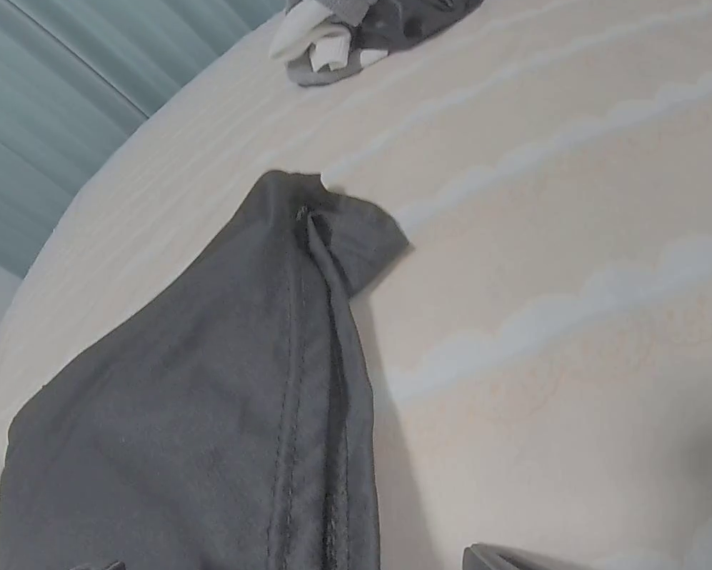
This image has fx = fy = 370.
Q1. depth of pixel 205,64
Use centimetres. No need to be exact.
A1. Close to 139 centimeters.

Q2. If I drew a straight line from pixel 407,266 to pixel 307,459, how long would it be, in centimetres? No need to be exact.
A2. About 9 centimeters.

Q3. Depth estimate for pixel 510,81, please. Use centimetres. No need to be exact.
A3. Looks like 20 centimeters.

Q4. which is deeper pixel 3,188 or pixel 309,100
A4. Pixel 3,188, it's more distant.

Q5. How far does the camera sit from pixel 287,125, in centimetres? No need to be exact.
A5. Roughly 32 centimeters from the viewpoint.

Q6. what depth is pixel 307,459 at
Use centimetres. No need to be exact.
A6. Roughly 10 centimeters from the viewpoint.

